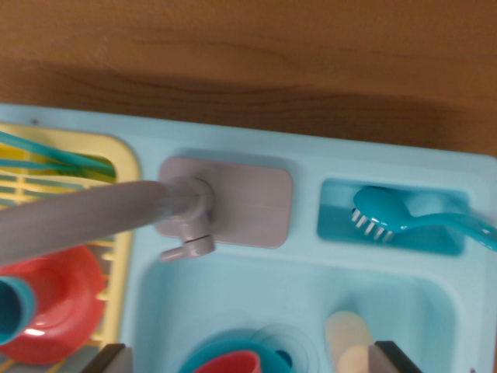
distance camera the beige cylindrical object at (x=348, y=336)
30.2 cm.
